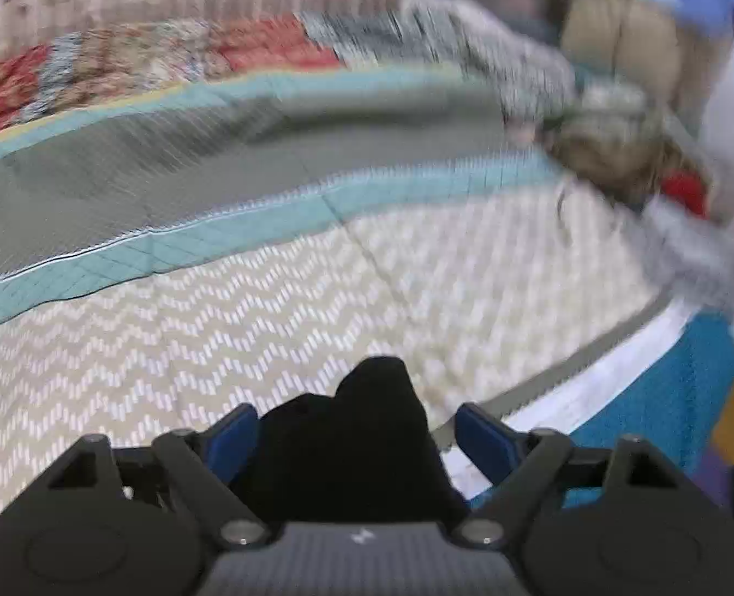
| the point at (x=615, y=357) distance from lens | 13.3 inches |
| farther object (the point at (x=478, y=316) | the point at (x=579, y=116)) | the point at (x=579, y=116) |
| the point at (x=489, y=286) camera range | 15.8 inches |
